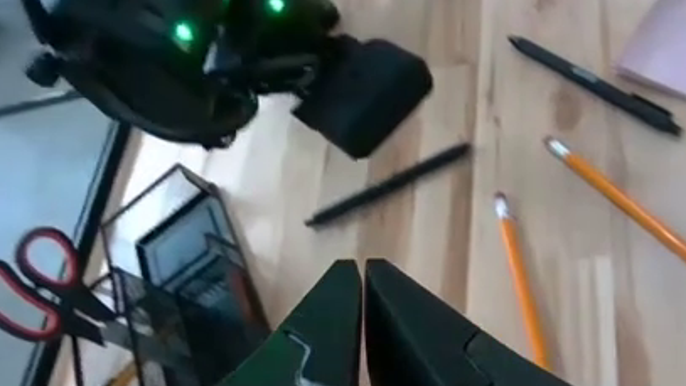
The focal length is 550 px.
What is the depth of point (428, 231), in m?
0.40
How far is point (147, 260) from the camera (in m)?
0.53
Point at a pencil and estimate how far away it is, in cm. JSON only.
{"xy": [528, 307], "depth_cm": 33.7}
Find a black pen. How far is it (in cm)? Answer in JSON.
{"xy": [656, 115], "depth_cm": 34.2}
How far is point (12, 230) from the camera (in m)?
2.27
